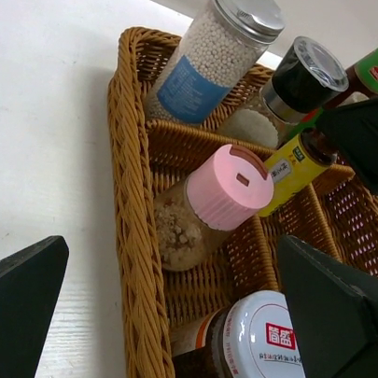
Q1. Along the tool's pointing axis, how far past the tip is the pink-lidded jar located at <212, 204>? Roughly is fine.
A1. around 2 inches

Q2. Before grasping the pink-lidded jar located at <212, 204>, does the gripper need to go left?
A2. no

